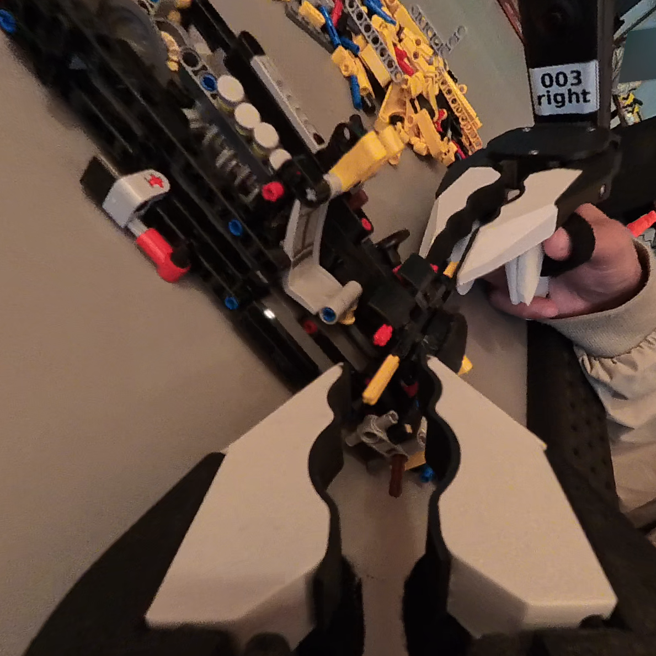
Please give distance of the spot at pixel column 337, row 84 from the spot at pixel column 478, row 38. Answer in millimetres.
Roughly 492 millimeters
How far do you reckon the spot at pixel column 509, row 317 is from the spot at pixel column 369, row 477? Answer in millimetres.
Roughly 220 millimeters
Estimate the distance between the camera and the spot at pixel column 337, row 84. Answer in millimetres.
Roughly 306 millimeters
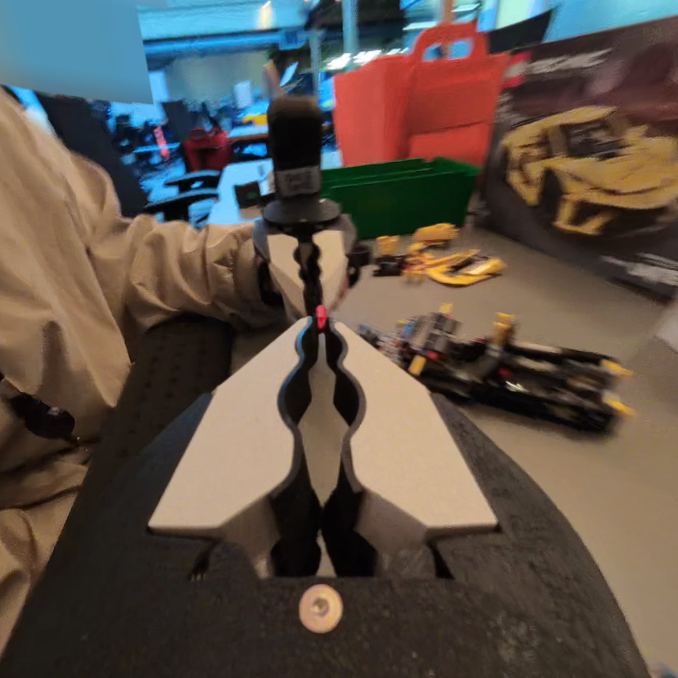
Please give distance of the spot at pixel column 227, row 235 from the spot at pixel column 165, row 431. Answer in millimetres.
Roughly 395 millimeters
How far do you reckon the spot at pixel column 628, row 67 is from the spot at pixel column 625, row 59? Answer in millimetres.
Roughly 11 millimeters
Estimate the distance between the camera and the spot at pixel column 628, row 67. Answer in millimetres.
Roughly 446 millimeters
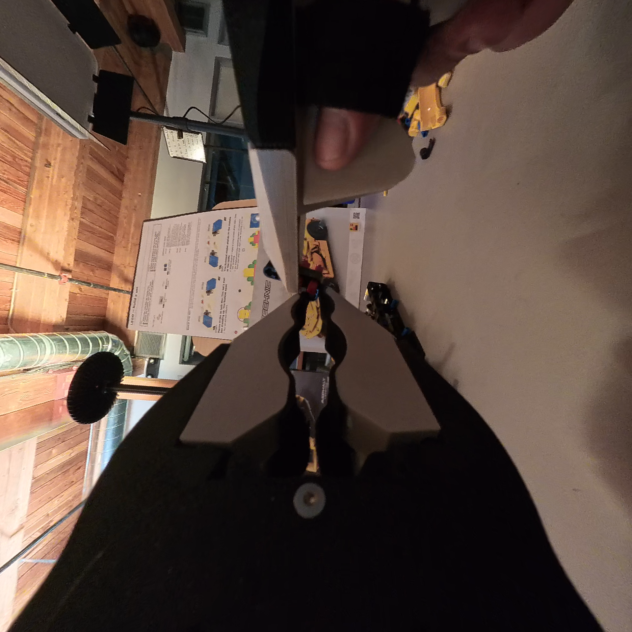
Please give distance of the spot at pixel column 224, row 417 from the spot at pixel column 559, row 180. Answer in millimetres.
Roughly 160 millimeters
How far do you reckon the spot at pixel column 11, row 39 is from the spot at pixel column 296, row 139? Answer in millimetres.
Roughly 736 millimeters
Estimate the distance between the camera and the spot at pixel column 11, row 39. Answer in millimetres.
Roughly 442 millimeters
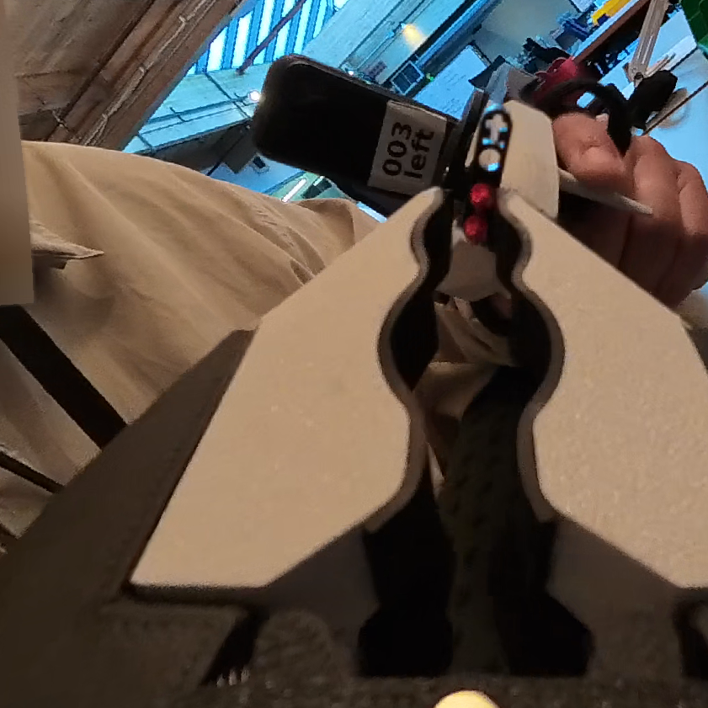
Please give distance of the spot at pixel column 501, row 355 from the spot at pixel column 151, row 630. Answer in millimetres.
Roughly 373 millimeters
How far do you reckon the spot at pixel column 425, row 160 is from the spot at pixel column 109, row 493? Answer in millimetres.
Roughly 249 millimeters
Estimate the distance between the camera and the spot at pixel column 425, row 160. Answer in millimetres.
Roughly 299 millimeters
